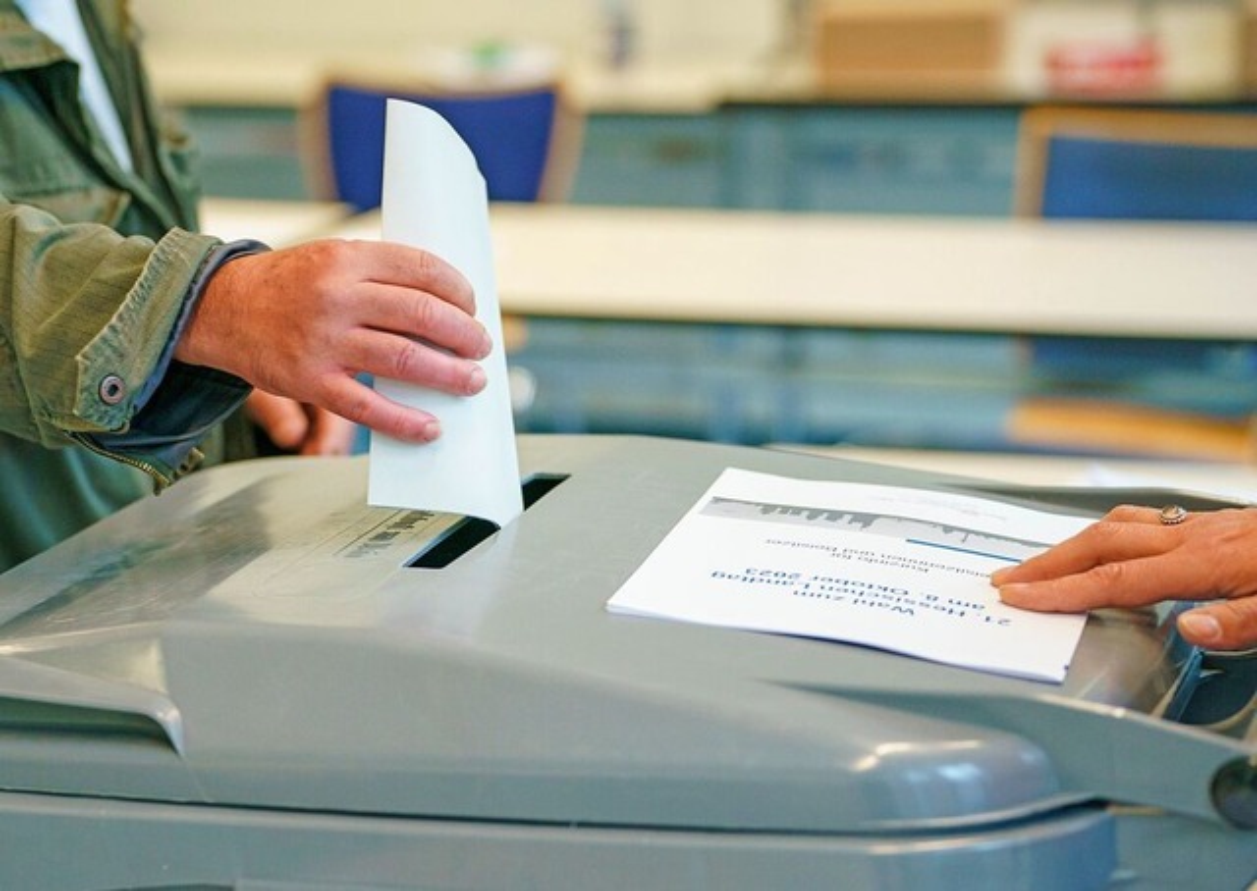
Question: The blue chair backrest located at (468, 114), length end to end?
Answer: Roughly 38 cm

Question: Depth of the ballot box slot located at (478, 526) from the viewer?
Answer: Roughly 129 cm

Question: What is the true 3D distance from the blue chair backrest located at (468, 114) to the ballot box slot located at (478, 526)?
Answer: Roughly 298 cm

